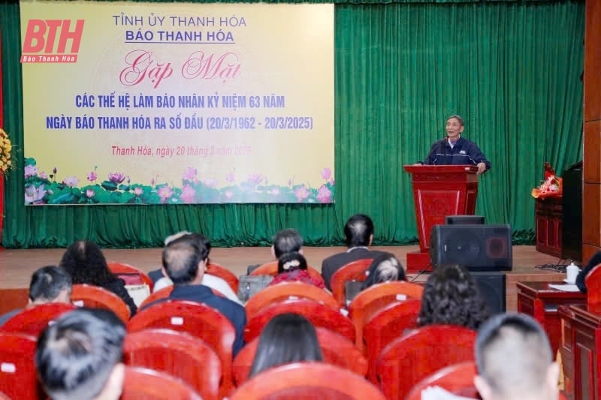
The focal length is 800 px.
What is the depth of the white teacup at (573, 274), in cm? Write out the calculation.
Edge pixels: (574, 262), (566, 283)
Actual size ≈ 12.1 cm
Size in the image = √((574 − 566)² + (283 − 262)²) = 22 px
Distance from the camera = focal length × actual size ÷ size in the image = 800 × 12.1 ÷ 22 = 440.0 cm
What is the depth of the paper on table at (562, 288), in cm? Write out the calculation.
Edge pixels: (549, 287), (578, 288)
Actual size ≈ 15.6 cm
Size in the image = √((578 − 549)² + (288 − 287)²) = 29 px
Distance from the camera = focal length × actual size ÷ size in the image = 800 × 15.6 ÷ 29 = 430.3 cm
